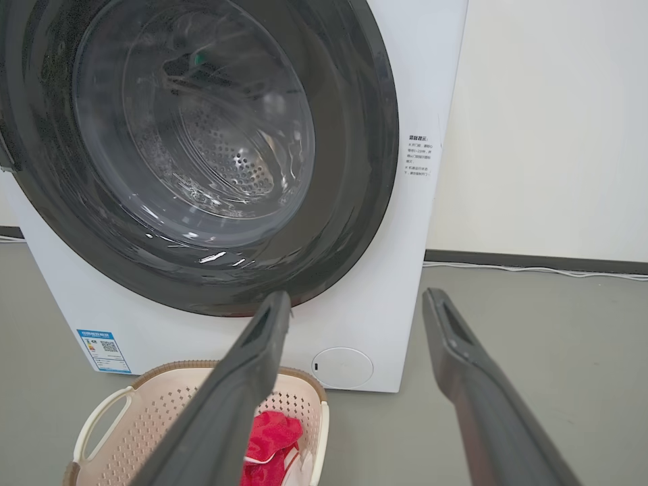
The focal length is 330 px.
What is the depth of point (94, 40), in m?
0.369
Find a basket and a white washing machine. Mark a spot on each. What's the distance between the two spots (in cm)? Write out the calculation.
Basket: at (160, 392), depth ≈ 53.4 cm
White washing machine: at (214, 129), depth ≈ 43.8 cm
Difference in the image plane ≈ 41.6 cm
Depth difference = 53.4 - 43.8 = 9.6 cm
Straight-line distance = sqrt(difference in the image plane^2 + depth difference^2) = sqrt(41.6^2 + 9.6^2) = 42.7 cm
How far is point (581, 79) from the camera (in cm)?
80.3
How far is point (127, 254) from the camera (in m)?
0.477
